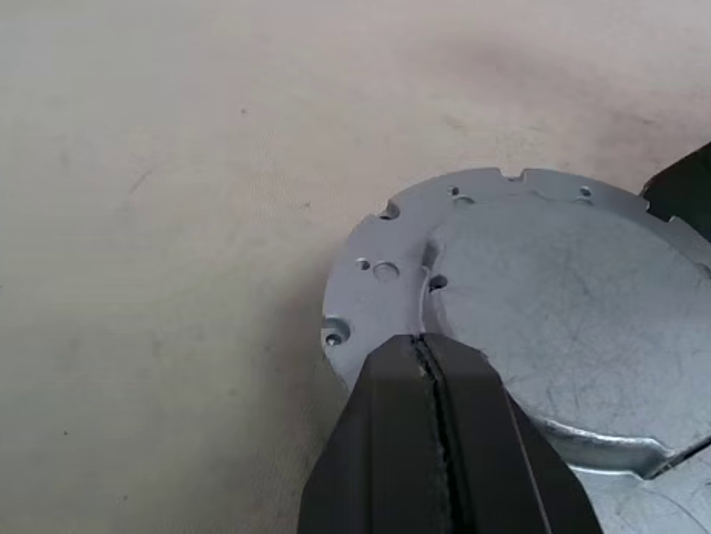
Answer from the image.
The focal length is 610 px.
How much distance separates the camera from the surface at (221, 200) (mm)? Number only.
183

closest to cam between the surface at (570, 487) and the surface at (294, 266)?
surface at (570, 487)

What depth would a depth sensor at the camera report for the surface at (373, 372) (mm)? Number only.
80

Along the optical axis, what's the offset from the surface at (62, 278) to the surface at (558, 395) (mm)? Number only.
-56

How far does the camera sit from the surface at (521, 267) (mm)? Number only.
118

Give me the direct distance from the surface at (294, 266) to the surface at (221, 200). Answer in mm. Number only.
34

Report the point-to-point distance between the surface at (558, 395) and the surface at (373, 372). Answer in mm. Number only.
37

